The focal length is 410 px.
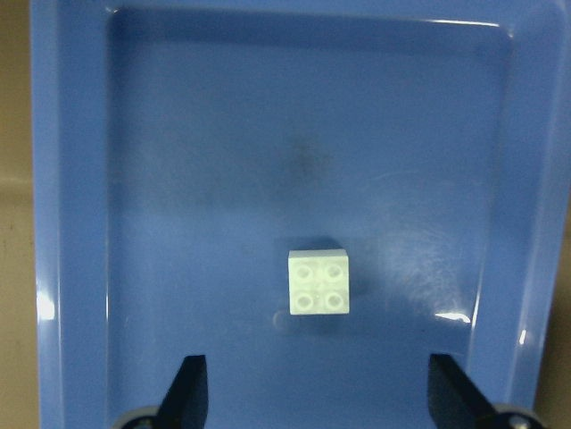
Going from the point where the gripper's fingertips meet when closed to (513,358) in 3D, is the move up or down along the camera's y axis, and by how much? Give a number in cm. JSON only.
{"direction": "down", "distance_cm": 2.1}

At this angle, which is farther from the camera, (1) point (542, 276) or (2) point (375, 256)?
(2) point (375, 256)

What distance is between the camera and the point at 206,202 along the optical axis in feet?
0.83

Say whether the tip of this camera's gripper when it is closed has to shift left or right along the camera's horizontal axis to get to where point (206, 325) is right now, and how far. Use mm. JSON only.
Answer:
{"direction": "left", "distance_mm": 64}

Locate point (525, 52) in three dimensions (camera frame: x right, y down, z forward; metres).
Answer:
(0.125, -0.086, 0.217)

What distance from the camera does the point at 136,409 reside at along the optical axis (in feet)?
0.88

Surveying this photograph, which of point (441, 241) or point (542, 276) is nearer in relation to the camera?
point (542, 276)

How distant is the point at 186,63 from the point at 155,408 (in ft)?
0.71

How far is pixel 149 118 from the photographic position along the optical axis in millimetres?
247

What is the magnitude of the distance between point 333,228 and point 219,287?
0.264 feet

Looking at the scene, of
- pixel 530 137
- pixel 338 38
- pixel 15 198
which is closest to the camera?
pixel 530 137

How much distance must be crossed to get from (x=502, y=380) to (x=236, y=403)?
0.529ft

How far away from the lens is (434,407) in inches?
5.59

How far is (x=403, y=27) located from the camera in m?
0.23

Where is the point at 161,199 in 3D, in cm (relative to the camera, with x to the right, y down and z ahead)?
(-7.8, -1.0, 25.4)

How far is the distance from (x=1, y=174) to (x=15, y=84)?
0.06 meters

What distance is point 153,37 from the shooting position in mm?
240

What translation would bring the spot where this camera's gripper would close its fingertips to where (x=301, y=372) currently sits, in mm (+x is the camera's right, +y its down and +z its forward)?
(-4, 43, 105)

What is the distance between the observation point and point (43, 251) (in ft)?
0.72

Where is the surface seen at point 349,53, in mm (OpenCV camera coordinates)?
(35, -93, 237)

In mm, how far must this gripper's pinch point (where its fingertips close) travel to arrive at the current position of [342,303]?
79

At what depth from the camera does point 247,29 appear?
237mm

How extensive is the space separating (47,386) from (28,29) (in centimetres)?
20.7

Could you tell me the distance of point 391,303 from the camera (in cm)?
25.7

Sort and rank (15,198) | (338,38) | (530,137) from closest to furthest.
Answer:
(530,137) → (338,38) → (15,198)

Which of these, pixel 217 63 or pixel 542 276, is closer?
pixel 542 276

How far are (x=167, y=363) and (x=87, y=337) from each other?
5.2 centimetres
